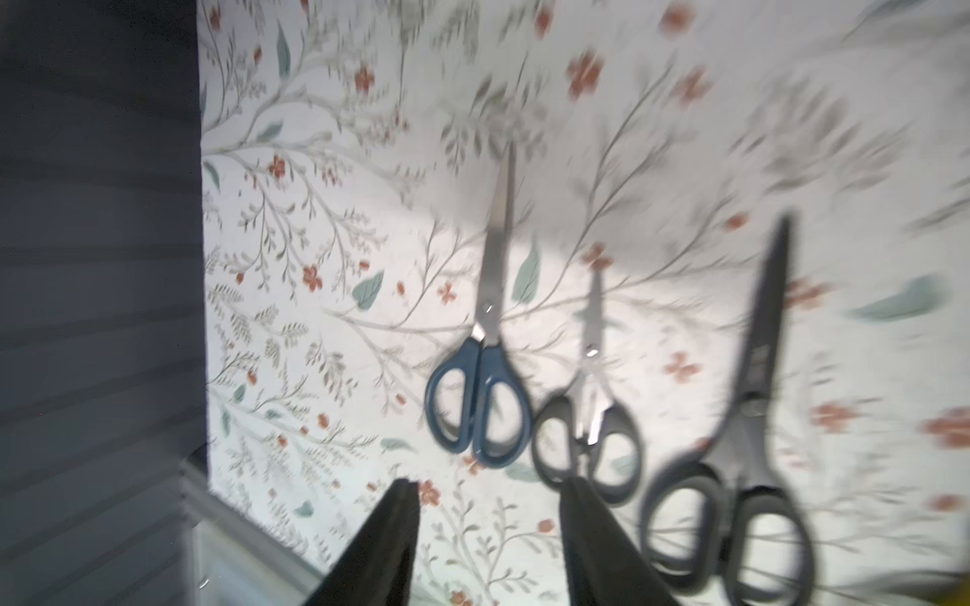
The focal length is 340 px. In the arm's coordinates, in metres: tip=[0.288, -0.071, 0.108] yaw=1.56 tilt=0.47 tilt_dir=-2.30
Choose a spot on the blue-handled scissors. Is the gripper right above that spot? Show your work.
Blue-handled scissors: at (480, 358)
Going straight down, the gripper lands at: (549, 371)
Error right in the image ≈ -0.040 m
Error up in the image ≈ 0.003 m
Image right, in the arm's axes = (cos(yaw), sin(yaw)) = (cos(1.56), sin(1.56)) = (0.011, 1.000)
Image up, in the arm's axes = (-sin(yaw), cos(yaw)) = (-1.000, 0.011)
Move = error right × image right + error up × image up = -0.040 × (0.011, 1.000) + 0.003 × (-1.000, 0.011) = (-0.003, -0.040) m
Goal = tip + move = (0.288, -0.071) + (-0.003, -0.040) = (0.285, -0.111) m
Distance to move = √((-0.003)² + (-0.040)²) = 0.040 m
Lined up (within 0.02 m)? 0.040 ≥ 0.02, so no
